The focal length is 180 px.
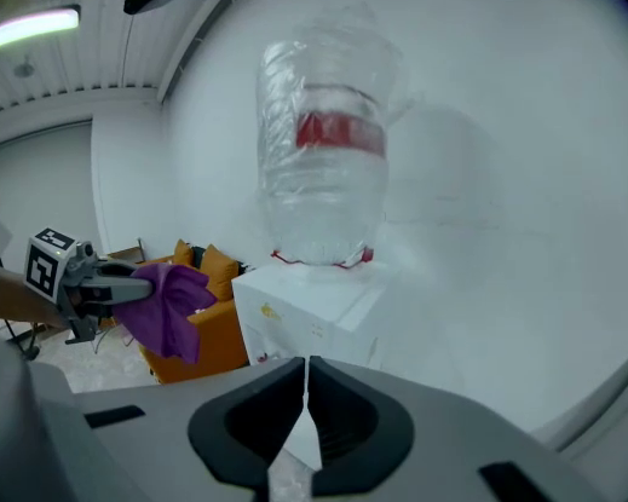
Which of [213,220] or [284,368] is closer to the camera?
[284,368]

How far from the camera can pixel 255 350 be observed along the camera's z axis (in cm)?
41.3

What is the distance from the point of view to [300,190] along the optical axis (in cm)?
28.0

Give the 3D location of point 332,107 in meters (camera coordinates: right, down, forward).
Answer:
(0.027, -0.221, 0.245)

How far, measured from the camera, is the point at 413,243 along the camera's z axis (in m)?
0.498

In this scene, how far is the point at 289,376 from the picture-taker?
0.265 ft

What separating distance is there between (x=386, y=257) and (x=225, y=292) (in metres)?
0.803

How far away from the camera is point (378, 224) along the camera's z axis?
13.88 inches

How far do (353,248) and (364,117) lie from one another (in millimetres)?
228

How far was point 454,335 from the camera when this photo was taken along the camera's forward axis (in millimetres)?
445

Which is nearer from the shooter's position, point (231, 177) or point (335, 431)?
point (335, 431)

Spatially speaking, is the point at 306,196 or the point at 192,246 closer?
the point at 306,196

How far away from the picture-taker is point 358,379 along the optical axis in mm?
71

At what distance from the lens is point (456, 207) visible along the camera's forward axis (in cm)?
41.0

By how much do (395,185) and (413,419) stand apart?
56.1cm

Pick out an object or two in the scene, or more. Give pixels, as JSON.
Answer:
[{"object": "water dispenser", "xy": [314, 311]}]

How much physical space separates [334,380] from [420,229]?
0.517 metres

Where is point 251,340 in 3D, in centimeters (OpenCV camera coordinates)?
(-15.9, 22.2, 41.1)
